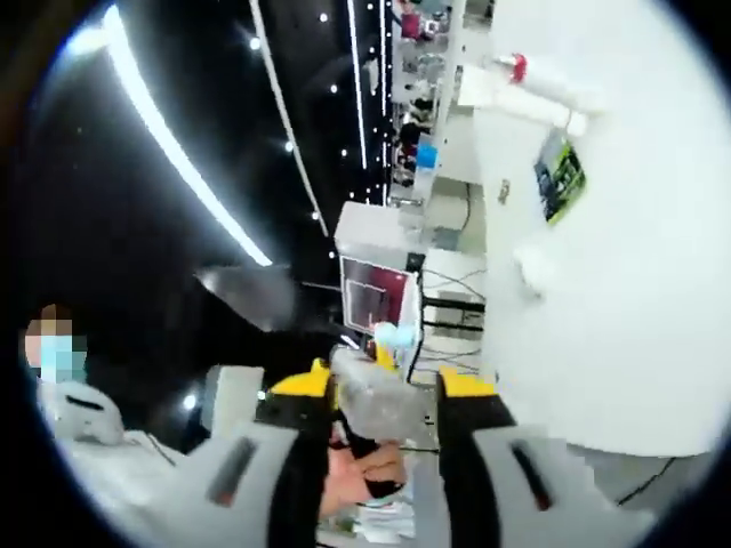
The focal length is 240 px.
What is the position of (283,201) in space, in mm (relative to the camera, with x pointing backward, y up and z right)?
(-3081, 923, -1378)

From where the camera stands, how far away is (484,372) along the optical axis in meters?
0.469

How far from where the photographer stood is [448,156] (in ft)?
8.796

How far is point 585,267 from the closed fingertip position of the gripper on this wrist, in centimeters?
26.1

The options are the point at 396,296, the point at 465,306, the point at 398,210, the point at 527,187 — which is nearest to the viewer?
the point at 527,187

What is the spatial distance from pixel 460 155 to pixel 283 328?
274.0 cm

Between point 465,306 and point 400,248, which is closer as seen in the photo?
point 465,306

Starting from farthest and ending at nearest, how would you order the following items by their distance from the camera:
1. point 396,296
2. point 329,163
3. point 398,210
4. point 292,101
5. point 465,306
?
point 398,210
point 329,163
point 292,101
point 465,306
point 396,296

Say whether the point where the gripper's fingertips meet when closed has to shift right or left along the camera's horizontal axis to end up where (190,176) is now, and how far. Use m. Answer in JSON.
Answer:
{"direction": "left", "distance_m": 1.342}

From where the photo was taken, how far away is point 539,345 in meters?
0.291

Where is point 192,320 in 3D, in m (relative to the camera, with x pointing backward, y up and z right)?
(-1.799, -0.532, -1.897)

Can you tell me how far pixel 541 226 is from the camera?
340mm

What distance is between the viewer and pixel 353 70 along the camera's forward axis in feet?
12.157

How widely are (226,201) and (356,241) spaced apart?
2831 mm

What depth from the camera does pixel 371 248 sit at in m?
4.733

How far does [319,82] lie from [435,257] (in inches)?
131.85

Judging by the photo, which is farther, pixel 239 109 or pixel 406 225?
pixel 406 225

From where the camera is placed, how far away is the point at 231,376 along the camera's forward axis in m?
2.005

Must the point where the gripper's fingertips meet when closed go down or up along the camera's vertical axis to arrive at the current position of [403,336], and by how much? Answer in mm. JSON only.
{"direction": "down", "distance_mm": 111}

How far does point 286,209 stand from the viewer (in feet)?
10.443

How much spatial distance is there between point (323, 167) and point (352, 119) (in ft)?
5.001

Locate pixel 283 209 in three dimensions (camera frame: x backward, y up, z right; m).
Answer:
(-3.125, 0.816, -1.389)

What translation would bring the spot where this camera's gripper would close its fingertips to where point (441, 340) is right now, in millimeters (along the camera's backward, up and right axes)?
(-1689, -534, 463)

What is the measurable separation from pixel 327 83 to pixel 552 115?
4.320 metres

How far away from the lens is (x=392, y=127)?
5063 millimetres

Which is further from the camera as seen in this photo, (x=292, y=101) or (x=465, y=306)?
(x=292, y=101)

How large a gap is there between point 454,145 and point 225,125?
2570 mm
